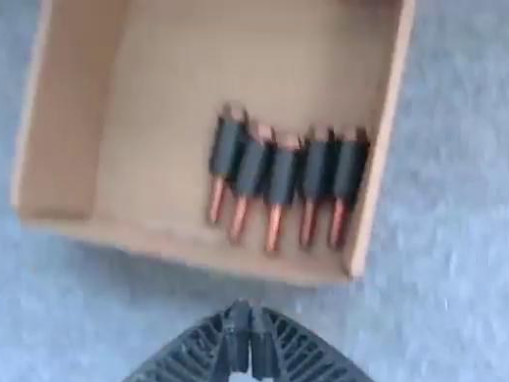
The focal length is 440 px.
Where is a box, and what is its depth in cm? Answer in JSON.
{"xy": [69, 118], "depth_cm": 26.1}
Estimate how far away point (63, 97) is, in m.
0.254
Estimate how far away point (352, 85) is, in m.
0.279
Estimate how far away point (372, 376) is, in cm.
27.7
